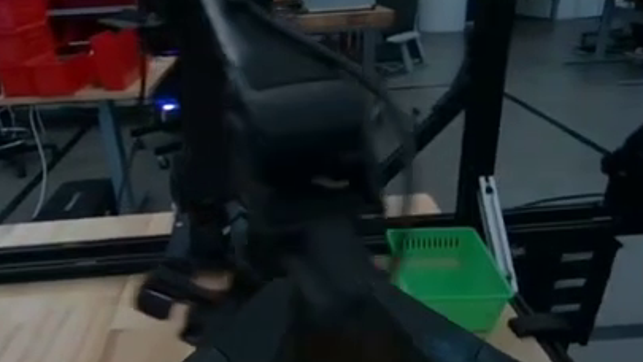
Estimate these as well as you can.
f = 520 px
How much distance separates the camera from the spot at pixel [78, 3]?
(A) 18.035 meters
(B) 4.162 meters
(C) 11.062 meters
(D) 6.785 meters
=> B
How far off is the spot at pixel [596, 258] from whoever took this picture?
(A) 0.801 meters
(B) 0.221 meters
(C) 0.421 meters
=> A
Based on this photo, what's the distance between the spot at pixel [596, 258] and the spot at pixel [534, 219]?
(A) 0.106 meters
(B) 0.071 meters
=> A
How far back from the lens is the spot at pixel [534, 219]?
(A) 0.819 meters
(B) 1.296 meters
=> A
Give the depth of the spot at pixel [369, 172] relative to the camera.
(A) 0.305 meters
(B) 0.200 meters
(C) 0.086 meters
(D) 0.131 meters
=> A
